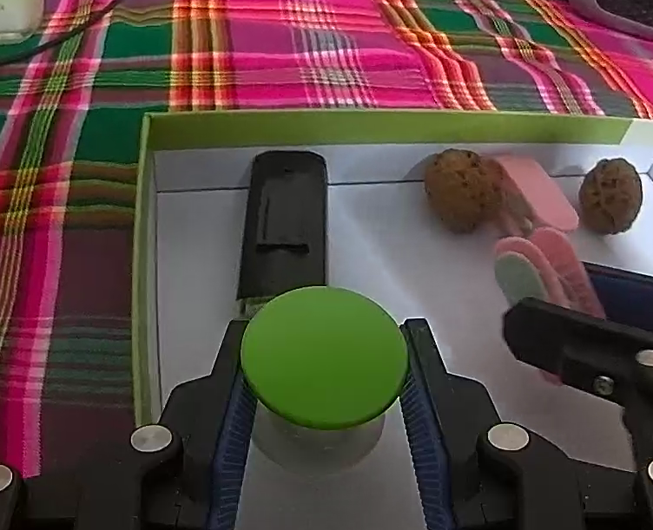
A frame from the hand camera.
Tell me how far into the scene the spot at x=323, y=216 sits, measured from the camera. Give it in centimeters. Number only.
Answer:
16.1
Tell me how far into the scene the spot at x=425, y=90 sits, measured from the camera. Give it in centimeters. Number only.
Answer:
25.4
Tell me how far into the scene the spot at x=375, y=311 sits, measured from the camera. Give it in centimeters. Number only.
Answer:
11.2
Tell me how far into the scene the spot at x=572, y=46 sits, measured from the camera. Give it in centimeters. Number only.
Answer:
32.9
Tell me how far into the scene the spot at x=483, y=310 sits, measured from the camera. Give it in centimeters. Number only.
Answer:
17.4
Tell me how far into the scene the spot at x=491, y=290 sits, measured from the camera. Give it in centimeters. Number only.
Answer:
17.9
